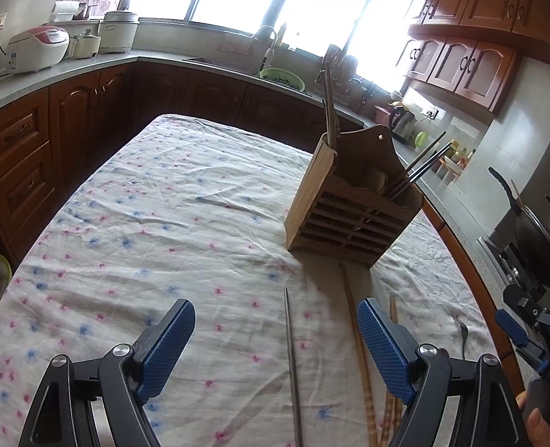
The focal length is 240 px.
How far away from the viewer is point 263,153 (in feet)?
1.668

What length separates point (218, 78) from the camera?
1.166 metres

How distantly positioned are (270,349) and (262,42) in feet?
6.279

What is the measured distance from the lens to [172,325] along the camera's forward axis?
86mm

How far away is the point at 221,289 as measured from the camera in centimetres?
23.3

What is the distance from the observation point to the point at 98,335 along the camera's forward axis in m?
0.148

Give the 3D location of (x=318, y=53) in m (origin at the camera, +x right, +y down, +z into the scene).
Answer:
(0.351, -1.382, 1.623)

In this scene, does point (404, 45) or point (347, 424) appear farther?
point (404, 45)

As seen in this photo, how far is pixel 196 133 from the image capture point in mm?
485

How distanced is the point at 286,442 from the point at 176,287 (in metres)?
0.173

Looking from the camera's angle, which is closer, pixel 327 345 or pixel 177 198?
pixel 327 345

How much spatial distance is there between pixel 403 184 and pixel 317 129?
117.0 cm

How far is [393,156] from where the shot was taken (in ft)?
0.987

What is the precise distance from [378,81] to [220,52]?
1329 millimetres

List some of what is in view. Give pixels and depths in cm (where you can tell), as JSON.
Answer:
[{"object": "stove", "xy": [512, 263]}, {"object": "wooden utensil holder", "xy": [349, 213], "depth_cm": 28.3}, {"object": "sink", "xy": [223, 66]}, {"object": "white flowered cloth", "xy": [159, 221], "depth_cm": 26.9}, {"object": "rice cooker", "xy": [38, 48]}, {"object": "metal chopstick", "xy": [293, 376], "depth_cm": 18.8}]

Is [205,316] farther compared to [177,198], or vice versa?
[177,198]

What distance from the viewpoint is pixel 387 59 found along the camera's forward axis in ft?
5.263

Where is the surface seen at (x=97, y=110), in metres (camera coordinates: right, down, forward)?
(-0.884, -0.583, 0.894)
